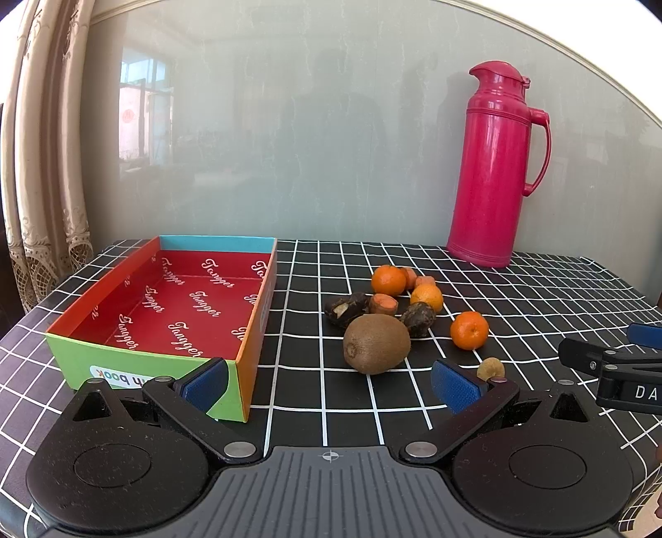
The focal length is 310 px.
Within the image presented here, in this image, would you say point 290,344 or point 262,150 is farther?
point 262,150

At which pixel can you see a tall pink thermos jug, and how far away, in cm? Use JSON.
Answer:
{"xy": [495, 166], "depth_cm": 45.3}

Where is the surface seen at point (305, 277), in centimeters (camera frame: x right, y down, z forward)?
(-3.5, -1.1, 43.0)

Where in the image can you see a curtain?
(37,145)

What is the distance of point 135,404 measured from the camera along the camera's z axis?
0.252ft

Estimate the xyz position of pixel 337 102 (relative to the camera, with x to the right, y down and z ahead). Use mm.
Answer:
(13, -338, 501)

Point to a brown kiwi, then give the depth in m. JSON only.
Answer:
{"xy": [375, 344], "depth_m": 0.239}

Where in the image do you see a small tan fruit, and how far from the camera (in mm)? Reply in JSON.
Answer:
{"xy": [490, 368], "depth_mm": 235}

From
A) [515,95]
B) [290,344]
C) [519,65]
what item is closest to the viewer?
[290,344]

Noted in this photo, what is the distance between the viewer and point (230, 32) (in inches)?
16.51

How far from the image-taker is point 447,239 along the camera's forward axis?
2.046 feet

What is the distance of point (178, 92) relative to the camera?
462 mm

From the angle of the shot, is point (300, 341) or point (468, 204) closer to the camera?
point (300, 341)

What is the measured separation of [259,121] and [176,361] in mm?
491

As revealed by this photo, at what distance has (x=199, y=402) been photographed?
9.8cm

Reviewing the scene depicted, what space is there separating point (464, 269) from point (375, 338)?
0.328 m

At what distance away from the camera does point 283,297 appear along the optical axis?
1.213 feet

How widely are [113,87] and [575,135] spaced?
1080mm

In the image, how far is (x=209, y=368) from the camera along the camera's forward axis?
0.364 ft

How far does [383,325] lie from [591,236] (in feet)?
2.660

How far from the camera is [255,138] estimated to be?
52.0 cm
